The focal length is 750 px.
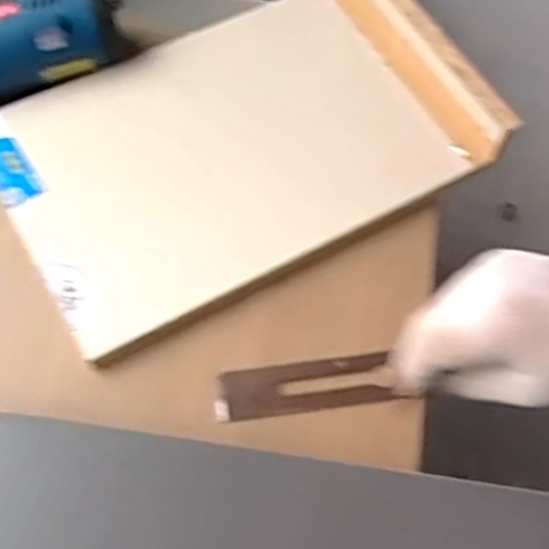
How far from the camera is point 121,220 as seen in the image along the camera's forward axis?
59.3 centimetres

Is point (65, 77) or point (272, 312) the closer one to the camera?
point (272, 312)

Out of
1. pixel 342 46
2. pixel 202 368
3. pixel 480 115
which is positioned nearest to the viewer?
pixel 202 368

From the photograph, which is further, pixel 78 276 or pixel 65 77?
pixel 65 77

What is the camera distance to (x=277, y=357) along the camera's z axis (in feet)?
1.86

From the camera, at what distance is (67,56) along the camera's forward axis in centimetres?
63.3

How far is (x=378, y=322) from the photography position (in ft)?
1.91

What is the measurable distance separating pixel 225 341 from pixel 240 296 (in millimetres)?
37

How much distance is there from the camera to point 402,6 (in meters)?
0.67

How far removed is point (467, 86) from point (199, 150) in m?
0.23

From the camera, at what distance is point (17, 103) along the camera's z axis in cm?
64.1

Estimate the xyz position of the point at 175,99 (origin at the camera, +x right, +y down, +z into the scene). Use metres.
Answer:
(-0.084, -0.148, 0.648)

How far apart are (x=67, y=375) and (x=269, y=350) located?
0.490 feet

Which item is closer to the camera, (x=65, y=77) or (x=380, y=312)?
(x=380, y=312)

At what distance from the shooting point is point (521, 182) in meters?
1.95

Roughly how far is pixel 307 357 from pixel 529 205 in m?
1.55

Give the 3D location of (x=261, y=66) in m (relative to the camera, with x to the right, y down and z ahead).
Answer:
(-0.012, -0.184, 0.681)

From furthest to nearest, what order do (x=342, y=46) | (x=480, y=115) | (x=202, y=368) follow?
1. (x=342, y=46)
2. (x=480, y=115)
3. (x=202, y=368)

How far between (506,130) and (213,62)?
259 millimetres

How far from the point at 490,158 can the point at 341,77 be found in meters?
0.15

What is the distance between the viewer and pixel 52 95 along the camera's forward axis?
2.122 ft

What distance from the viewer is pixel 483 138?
2.081 ft

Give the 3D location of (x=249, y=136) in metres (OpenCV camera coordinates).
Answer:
(-0.022, -0.117, 0.650)
